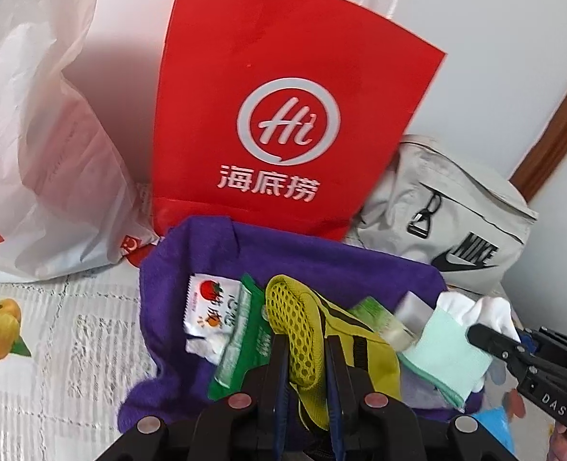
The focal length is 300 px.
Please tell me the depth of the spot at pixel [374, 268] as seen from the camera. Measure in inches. About 13.8 inches
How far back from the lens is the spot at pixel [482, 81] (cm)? About 36.0 centimetres
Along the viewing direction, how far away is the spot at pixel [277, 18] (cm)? About 17.4 centimetres
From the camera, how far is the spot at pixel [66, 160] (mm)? About 166 millimetres
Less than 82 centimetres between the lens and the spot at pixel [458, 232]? Yes
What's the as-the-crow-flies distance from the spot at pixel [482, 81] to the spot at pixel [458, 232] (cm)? About 27.1 centimetres
